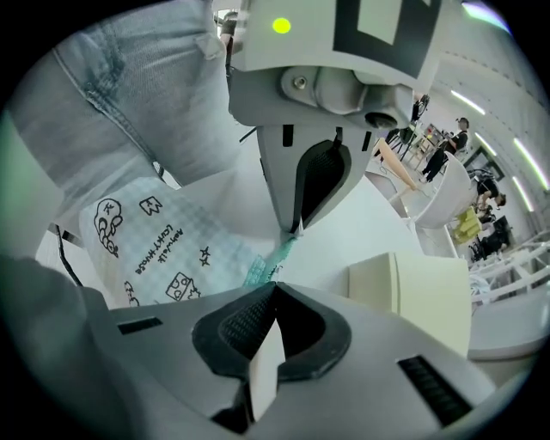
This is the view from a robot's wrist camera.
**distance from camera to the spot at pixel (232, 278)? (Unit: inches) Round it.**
Roughly 4 in.

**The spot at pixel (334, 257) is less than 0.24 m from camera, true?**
Yes.

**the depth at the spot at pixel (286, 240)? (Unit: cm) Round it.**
Roughly 14 cm.

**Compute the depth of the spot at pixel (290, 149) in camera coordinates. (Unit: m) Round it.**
Roughly 0.09 m.

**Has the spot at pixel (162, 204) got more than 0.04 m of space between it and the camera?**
Yes.

